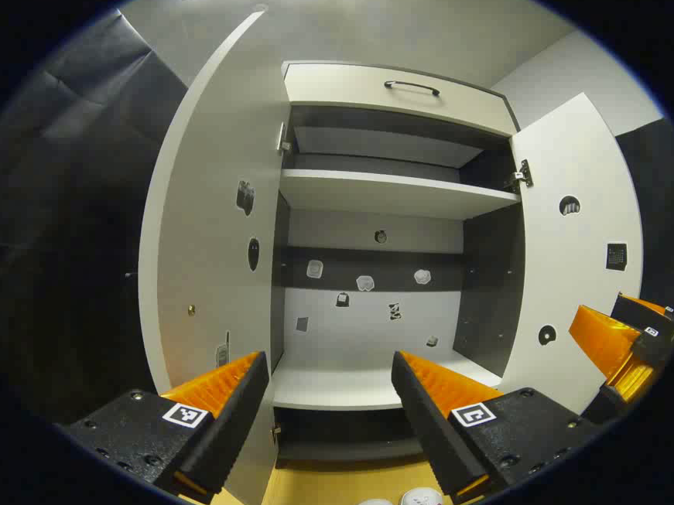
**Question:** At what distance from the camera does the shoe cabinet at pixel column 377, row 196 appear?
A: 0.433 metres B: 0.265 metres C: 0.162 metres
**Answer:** A

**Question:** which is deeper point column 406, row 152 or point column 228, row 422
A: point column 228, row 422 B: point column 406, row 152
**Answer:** B

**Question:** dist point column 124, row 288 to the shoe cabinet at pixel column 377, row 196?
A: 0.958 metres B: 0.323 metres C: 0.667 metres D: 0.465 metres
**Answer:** C

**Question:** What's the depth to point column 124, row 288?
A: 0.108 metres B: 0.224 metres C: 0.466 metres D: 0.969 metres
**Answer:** C

